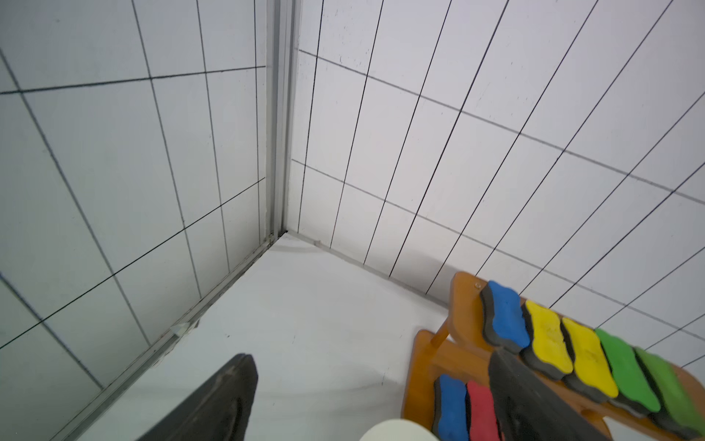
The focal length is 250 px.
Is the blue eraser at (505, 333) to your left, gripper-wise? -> no
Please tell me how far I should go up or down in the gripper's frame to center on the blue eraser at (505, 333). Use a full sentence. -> In the gripper frame, the vertical correction needed to align with the blue eraser at (505, 333) is 11.8cm down.
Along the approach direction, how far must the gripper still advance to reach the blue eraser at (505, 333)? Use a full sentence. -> Measured along the approach axis, the fingertips are short of the blue eraser at (505, 333) by 11.3cm.
